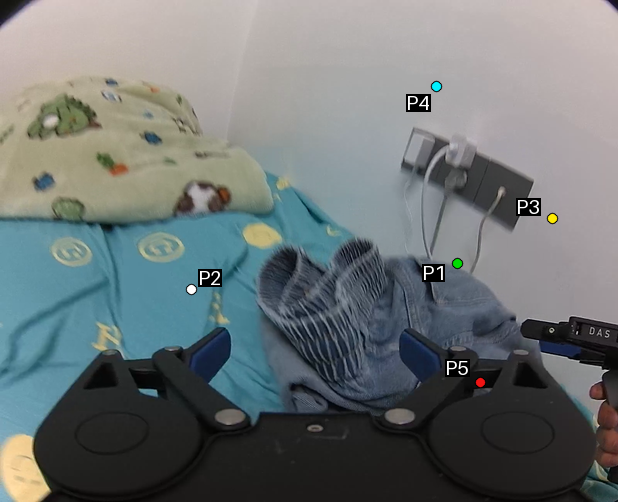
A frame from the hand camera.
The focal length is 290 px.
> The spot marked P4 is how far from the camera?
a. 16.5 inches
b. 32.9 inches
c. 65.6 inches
a
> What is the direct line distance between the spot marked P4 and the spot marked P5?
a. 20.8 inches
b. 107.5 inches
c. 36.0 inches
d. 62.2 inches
a
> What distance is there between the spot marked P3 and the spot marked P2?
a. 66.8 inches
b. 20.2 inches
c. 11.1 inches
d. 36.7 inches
b
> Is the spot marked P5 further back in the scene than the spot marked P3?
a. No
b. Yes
a
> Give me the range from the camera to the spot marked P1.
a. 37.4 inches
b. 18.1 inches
b
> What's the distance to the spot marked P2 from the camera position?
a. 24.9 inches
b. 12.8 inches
b
